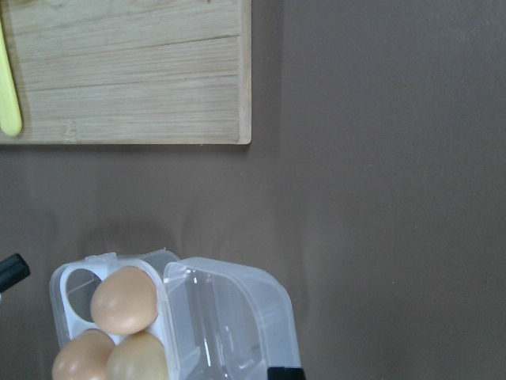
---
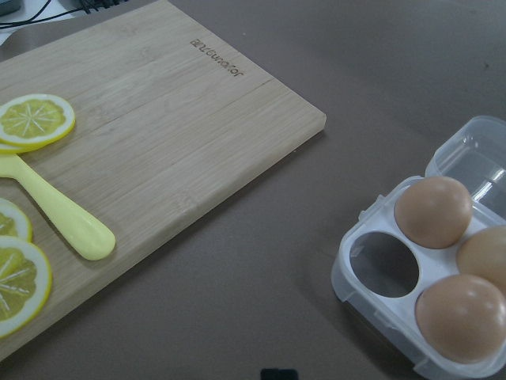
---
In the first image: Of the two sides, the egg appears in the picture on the left.
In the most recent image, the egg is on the right.
